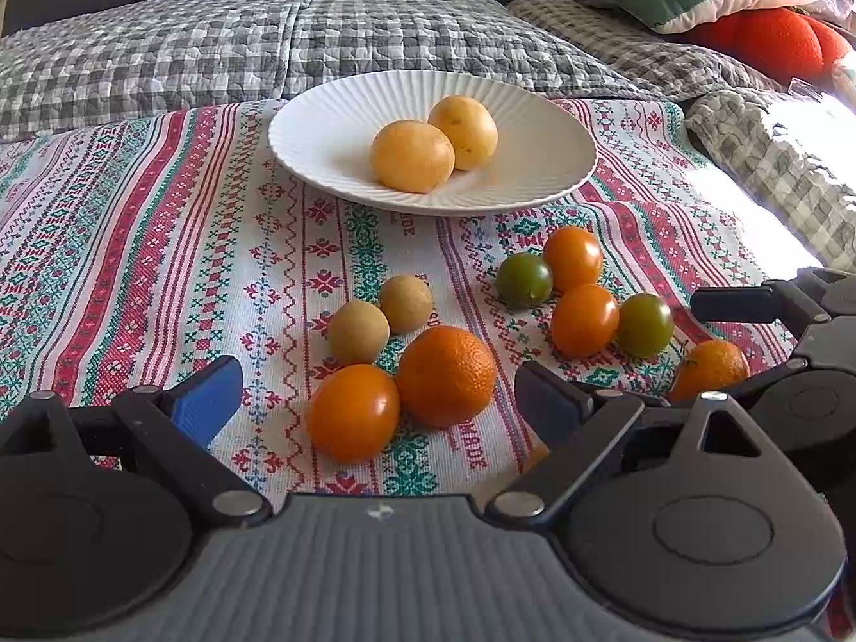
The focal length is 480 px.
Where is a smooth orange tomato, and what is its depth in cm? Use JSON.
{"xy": [353, 412], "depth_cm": 15.5}
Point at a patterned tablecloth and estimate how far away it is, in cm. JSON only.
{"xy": [150, 226], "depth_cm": 26.1}
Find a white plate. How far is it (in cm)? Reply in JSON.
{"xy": [329, 116], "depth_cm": 33.2}
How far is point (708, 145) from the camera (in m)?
0.36
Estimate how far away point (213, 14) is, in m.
0.47
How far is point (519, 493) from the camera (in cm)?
6.3
